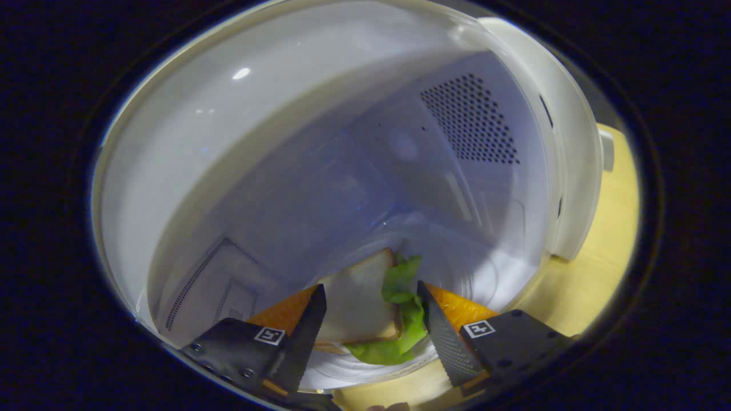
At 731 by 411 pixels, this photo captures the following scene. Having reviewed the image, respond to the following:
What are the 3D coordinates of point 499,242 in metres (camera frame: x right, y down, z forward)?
(0.116, 0.033, 0.126)

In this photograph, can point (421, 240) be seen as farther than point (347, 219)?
No

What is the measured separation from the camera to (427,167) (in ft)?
0.466

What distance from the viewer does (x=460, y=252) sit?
15.9 centimetres

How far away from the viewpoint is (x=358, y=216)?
10.38 inches

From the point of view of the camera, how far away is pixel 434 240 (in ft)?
0.627

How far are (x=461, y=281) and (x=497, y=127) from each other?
0.461 ft

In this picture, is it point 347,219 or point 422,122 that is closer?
point 422,122

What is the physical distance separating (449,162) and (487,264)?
0.107 meters

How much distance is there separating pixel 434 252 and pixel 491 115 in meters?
0.158

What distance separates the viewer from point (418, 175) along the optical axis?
16.4 centimetres

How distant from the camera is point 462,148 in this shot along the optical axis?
0.092m

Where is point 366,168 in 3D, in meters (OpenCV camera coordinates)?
(0.000, -0.063, 0.244)

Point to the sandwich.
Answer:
(365, 308)

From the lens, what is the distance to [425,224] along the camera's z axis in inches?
8.56

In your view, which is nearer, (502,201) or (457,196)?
(502,201)

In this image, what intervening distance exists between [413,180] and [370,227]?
0.116 meters

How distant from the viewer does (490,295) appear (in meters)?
0.108

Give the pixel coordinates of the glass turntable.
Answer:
(491,274)
